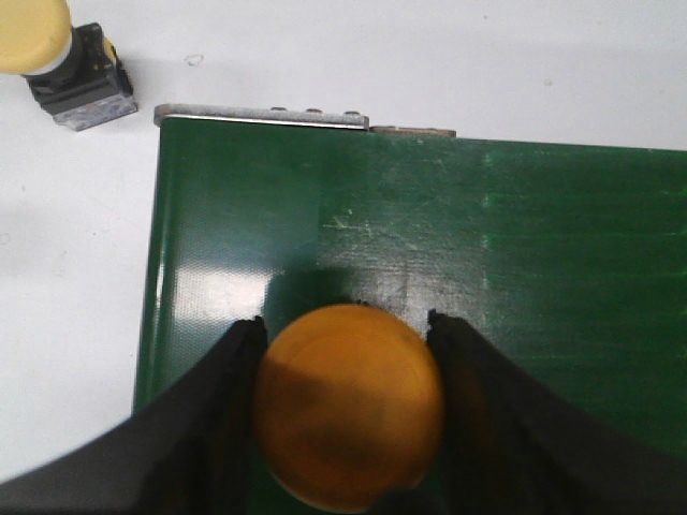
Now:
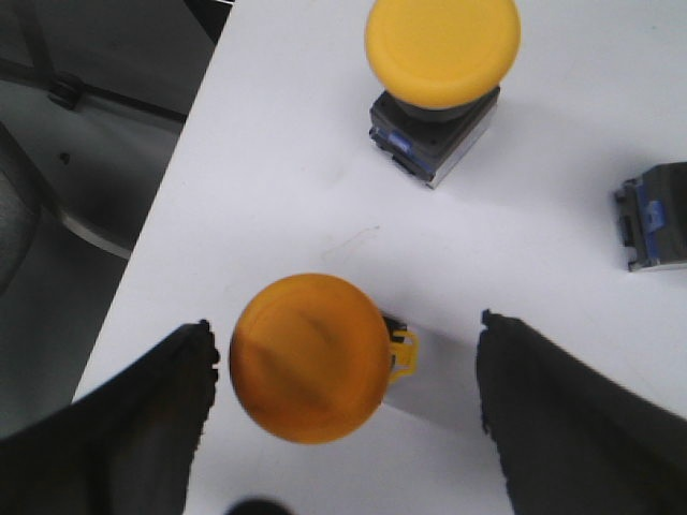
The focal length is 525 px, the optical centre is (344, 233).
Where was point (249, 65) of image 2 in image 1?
out of view
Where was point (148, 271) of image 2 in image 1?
out of view
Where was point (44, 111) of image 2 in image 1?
out of view
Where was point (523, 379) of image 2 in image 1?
on the gripper
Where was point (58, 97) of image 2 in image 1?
out of view
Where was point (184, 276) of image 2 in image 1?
out of view
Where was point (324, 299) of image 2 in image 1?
out of view
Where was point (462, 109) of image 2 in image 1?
out of view
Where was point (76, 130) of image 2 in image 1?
out of view
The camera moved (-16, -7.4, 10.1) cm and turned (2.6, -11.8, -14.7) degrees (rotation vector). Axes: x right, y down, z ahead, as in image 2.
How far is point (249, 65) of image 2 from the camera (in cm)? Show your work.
Same point in image 1: out of view, so can't triangulate
Depth by eye ~ 21.9 cm
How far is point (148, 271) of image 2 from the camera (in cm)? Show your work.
Same point in image 1: out of view, so can't triangulate
Depth by eye ~ 20.8 cm
